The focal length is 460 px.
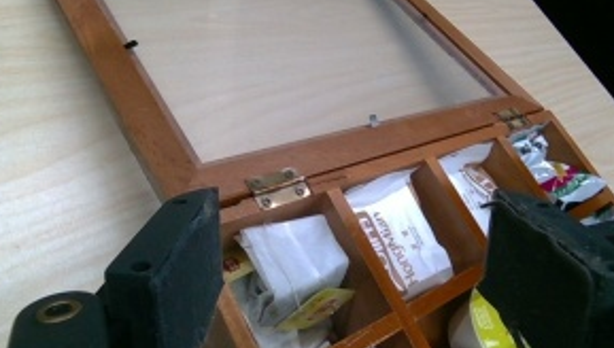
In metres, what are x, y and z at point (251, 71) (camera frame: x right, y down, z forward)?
(-0.034, -0.063, 0.286)

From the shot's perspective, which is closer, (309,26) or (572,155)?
(572,155)

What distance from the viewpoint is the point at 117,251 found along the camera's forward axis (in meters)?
0.198

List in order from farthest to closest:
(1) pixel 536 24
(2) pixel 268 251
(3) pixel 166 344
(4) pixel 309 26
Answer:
(1) pixel 536 24 > (4) pixel 309 26 > (2) pixel 268 251 > (3) pixel 166 344

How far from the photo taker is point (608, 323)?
0.066m

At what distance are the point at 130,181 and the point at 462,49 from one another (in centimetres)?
24.1

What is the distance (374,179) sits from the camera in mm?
213

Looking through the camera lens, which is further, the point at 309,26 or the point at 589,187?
the point at 309,26

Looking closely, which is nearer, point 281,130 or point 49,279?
point 49,279

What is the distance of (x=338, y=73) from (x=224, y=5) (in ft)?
0.286

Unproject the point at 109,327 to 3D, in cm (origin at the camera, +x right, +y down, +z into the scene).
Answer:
(-2.9, 2.2, 6.6)

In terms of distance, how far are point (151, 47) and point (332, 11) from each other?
14.8cm

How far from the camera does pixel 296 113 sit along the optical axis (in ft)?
0.927

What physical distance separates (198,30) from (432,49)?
195 millimetres

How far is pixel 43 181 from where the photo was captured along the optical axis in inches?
7.94

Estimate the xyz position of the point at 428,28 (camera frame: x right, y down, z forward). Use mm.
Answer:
(90, -107, 344)

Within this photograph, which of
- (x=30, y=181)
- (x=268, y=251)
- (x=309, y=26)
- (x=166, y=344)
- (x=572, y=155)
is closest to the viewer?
(x=166, y=344)

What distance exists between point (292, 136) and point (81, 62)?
0.382 ft

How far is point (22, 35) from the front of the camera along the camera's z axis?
23.6cm

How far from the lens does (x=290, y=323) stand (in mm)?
177

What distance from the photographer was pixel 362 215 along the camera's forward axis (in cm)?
21.5

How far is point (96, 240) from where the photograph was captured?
0.646ft

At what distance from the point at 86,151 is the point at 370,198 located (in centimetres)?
13.5
